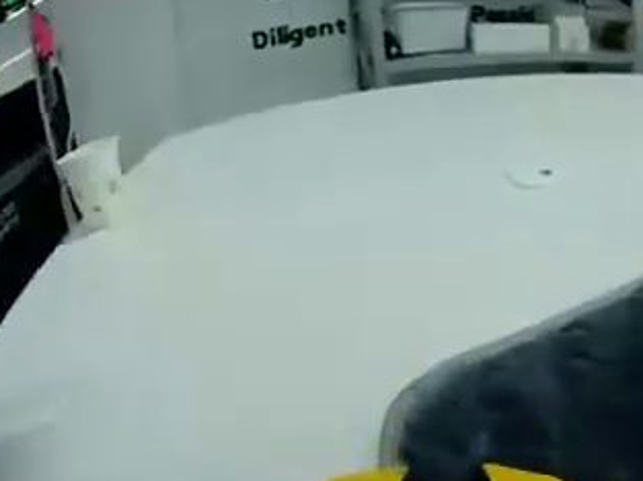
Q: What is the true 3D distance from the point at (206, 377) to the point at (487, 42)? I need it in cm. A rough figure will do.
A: It's about 229 cm.
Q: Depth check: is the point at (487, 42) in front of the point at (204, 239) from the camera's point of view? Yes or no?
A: No.
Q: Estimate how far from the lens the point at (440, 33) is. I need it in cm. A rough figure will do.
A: About 201 cm from the camera.
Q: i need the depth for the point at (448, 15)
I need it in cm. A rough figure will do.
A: The depth is 196 cm.
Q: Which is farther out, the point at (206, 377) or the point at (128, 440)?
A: The point at (206, 377) is deeper.
